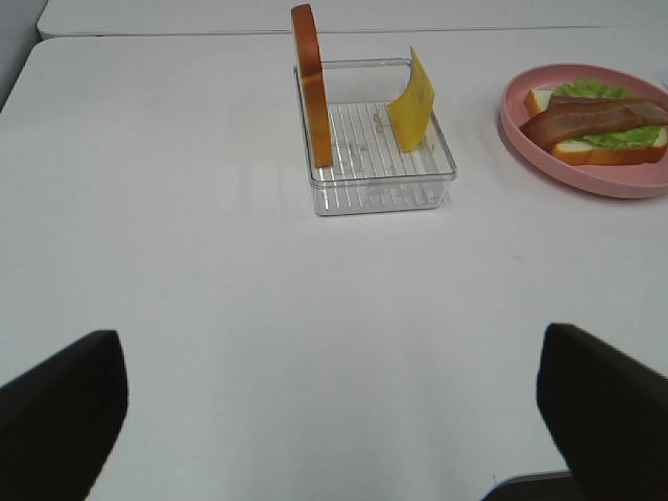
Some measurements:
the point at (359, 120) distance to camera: 57.5 cm
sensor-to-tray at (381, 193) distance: 46.6 cm
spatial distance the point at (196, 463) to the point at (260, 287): 13.9 cm
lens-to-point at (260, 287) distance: 42.2 cm
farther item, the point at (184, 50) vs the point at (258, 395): the point at (184, 50)
